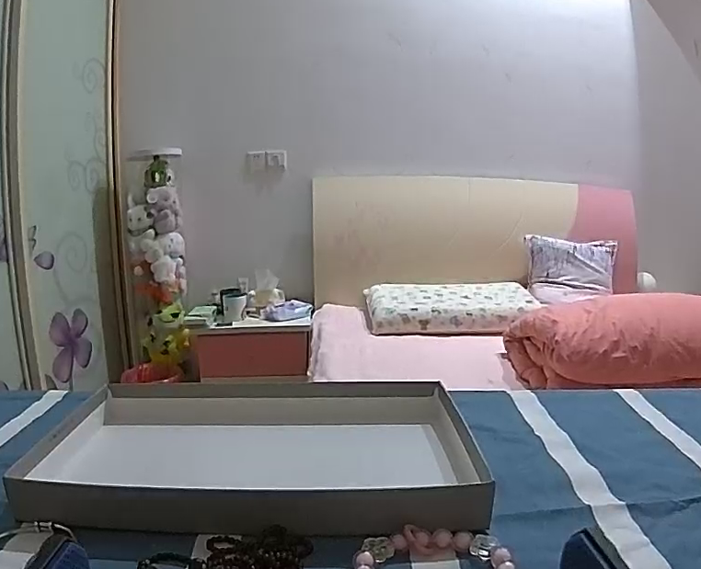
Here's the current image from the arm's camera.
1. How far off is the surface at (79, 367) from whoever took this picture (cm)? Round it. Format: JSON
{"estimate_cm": 200}
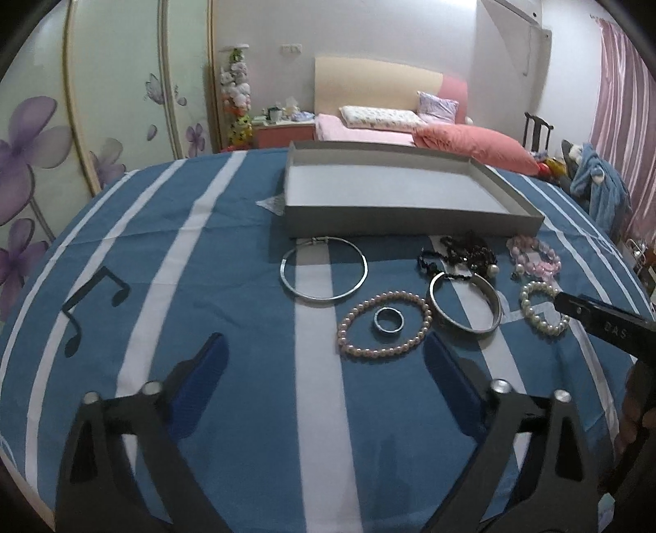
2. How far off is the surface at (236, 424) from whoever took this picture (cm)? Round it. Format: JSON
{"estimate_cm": 12}
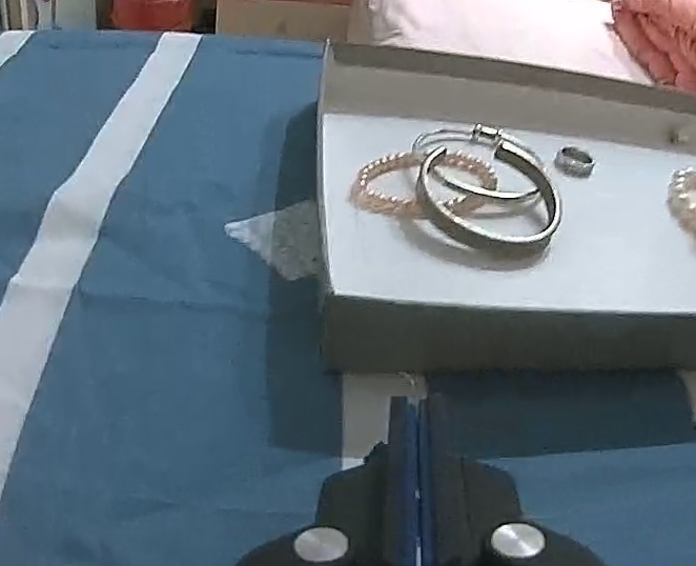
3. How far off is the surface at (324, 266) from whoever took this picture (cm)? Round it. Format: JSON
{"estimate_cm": 22}
